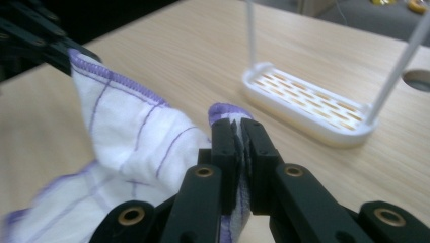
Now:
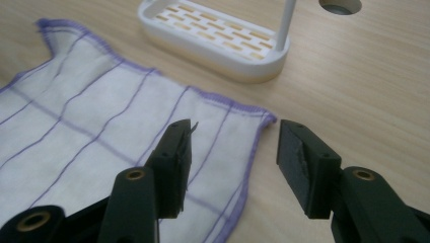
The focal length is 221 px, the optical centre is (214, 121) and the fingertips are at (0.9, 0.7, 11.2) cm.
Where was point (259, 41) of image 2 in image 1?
[345, 111]
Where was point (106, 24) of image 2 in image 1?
[212, 83]
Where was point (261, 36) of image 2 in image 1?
[347, 108]
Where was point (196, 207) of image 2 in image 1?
out of view
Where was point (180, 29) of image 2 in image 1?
[275, 95]
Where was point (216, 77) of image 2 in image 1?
[305, 138]
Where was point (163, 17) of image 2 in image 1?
[261, 83]
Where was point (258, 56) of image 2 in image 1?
[346, 125]
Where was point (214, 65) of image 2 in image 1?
[305, 128]
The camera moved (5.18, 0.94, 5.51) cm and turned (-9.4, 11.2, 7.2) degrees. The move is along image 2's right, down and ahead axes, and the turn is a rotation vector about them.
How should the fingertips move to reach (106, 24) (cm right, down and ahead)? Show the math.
Match in image 1: (212, 83)
Lens distortion: small
With the camera's turn undone = (212, 83) rotated by (9.4, -11.2, -7.2) degrees = (160, 46)
Parallax in x = 160 - 106 = 54 px
Pixels from centre = 160 - 214 = -54 px
Depth = (focal length · move right - pixels from centre · move ahead) / parallax = (221 · 5.18 - (-54) · 5.51) / 54 = (1144.78 - (-297.54)) / 54 = 1442.32 / 54 = 26.7 cm
Right of the camera = (x - centre x) · depth / focal length = (106 - 214) · 26.7 / 221 = -13.0 cm
Down from the camera = (y - centre y) · depth / focal length = (24 - 121) · 26.7 / 221 = -11.7 cm
Offset = (right, down, depth) - fingertips = (-13.0, -11.7, 26.7) - (0.9, 0.7, 11.2) = (-13.9, -12.4, 15.5) cm
Between the fingers? no
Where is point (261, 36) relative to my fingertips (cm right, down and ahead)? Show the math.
Match in image 1: (347, 108)
Lens distortion: small
With the camera's turn undone = (347, 108) rotated by (9.4, -11.2, -7.2) degrees = (292, 61)
Parallax in x = 292 - 261 = 31 px
Pixels from centre = 292 - 214 = 78 px
Depth = (focal length · move right - pixels from centre · move ahead) / parallax = (221 · 5.18 - 78 · 5.51) / 31 = (1144.78 - 429.78) / 31 = 715 / 31 = 23.1 cm
Right of the camera = (x - centre x) · depth / focal length = (261 - 214) · 23.1 / 221 = 4.9 cm
Down from the camera = (y - centre y) · depth / focal length = (36 - 121) · 23.1 / 221 = -8.9 cm
Offset = (right, down, depth) - fingertips = (4.9, -8.9, 23.1) - (0.9, 0.7, 11.2) = (4.0, -9.6, 11.9) cm
Between the fingers? no
